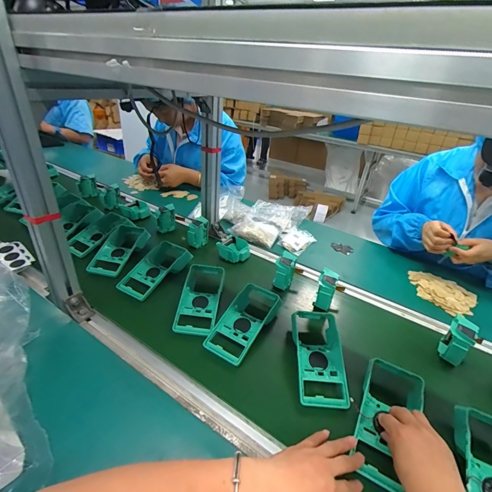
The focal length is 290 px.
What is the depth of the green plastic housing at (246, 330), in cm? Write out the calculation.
Opposite edges: (267, 289), (218, 356)
Real size: about 16.9 cm
Size in the image = sqrt((267 - 218)^2 + (356 - 289)^2) = 83 px
Distance from the camera = focal length * real size / size in the image = 290 * 16.9 / 83 = 59.0 cm
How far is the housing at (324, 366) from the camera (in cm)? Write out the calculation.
Opposite edges: (314, 311), (325, 408)
Real size: about 17.7 cm
Size in the image = sqrt((325 - 314)^2 + (408 - 311)^2) = 98 px
Distance from the camera = focal length * real size / size in the image = 290 * 17.7 / 98 = 52.4 cm
